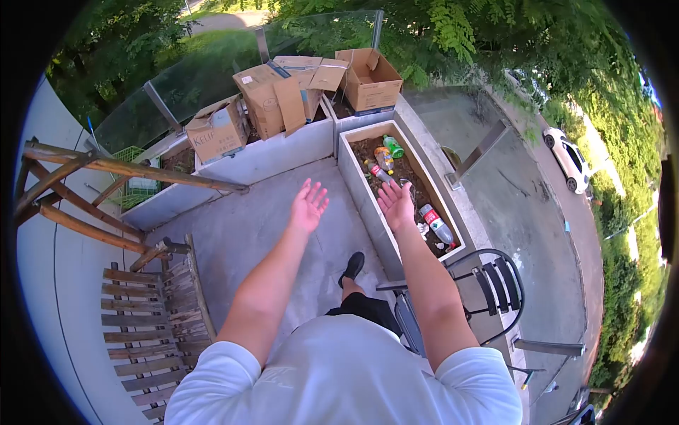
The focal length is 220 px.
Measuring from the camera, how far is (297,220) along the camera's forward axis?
526 mm

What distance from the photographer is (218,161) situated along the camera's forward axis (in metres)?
1.312

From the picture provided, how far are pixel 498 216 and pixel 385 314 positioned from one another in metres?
1.788

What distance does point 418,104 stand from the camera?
1.992 meters

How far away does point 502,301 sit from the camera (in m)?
0.831

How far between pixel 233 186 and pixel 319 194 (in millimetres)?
1277

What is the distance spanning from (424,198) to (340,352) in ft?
4.059

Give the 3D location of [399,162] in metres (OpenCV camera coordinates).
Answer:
(0.387, -0.340, 1.500)

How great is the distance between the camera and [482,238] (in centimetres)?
117.3

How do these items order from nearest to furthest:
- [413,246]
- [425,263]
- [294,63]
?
[425,263]
[413,246]
[294,63]

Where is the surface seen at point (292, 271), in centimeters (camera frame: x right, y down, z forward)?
(-11.3, 12.9, 44.0)

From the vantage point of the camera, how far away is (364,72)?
1.506 m

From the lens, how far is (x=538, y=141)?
1.660 metres

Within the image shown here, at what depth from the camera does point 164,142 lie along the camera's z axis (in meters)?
1.351

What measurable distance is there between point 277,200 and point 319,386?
158.8 cm

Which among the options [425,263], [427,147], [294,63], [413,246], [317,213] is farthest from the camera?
[427,147]

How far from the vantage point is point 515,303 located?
2.529 ft

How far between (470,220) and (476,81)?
108.03 inches

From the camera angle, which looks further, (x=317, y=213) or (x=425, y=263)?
(x=317, y=213)

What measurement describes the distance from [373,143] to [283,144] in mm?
656

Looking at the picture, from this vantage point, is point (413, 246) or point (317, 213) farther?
point (317, 213)

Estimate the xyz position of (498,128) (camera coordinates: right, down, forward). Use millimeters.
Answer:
(918, -494, 997)
